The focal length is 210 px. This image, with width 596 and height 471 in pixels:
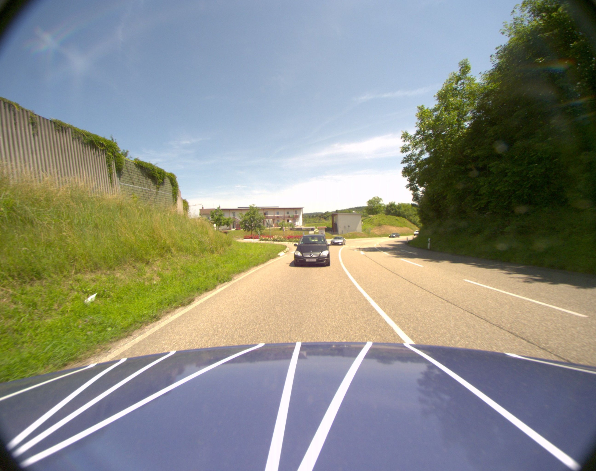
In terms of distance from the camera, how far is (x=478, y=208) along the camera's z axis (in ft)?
52.6

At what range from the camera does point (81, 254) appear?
5167 mm

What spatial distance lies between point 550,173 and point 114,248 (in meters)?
19.6

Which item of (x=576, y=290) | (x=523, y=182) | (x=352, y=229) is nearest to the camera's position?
(x=576, y=290)

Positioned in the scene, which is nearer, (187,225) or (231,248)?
(187,225)

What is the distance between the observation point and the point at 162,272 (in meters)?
7.17

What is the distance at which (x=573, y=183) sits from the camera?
9.96 m

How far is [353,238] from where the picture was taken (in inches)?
2105

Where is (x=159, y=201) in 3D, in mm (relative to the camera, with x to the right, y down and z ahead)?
(-9855, -2576, 14782)

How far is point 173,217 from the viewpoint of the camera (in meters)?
12.3

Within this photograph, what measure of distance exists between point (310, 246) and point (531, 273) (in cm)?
1037

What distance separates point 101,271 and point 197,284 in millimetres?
2354

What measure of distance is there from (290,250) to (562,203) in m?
18.1

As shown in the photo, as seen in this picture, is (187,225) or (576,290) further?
(187,225)

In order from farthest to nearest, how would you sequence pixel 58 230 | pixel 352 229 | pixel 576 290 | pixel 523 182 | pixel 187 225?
pixel 352 229 → pixel 523 182 → pixel 187 225 → pixel 576 290 → pixel 58 230

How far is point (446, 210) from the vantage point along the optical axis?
834 inches

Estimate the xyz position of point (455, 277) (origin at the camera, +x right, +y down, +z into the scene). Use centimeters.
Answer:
(665, 170, 892)

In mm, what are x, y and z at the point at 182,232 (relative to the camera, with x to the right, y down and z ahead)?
(-6073, -279, 10874)

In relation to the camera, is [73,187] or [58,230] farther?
[73,187]

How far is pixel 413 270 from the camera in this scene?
1094 centimetres

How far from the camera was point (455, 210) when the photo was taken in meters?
18.2

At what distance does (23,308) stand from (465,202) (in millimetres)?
23971

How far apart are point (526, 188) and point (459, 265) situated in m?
5.85
